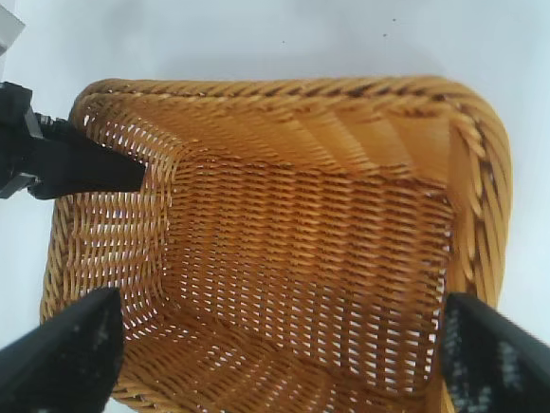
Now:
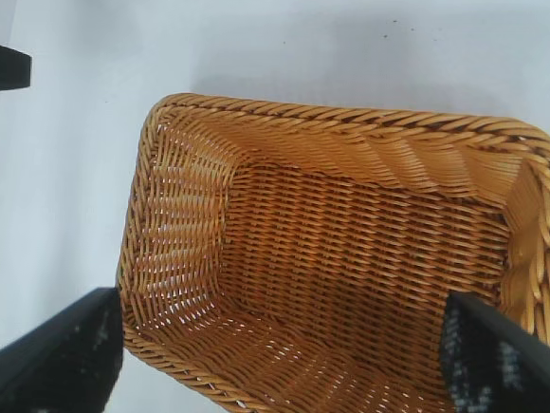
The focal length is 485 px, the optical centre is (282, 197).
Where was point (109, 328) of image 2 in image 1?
on the gripper
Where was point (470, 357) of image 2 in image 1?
on the gripper
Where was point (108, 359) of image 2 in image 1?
on the gripper
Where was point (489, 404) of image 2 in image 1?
on the gripper
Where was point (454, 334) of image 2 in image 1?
on the gripper
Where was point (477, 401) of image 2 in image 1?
on the gripper
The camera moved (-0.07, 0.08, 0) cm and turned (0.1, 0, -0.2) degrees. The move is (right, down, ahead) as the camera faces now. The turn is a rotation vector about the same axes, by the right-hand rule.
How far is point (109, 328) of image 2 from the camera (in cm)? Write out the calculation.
Match in image 1: it moves with the camera, so can't triangulate
Depth ≈ 11.1 cm
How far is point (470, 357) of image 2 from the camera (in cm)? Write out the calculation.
Match in image 1: it moves with the camera, so can't triangulate
Depth ≈ 10.6 cm
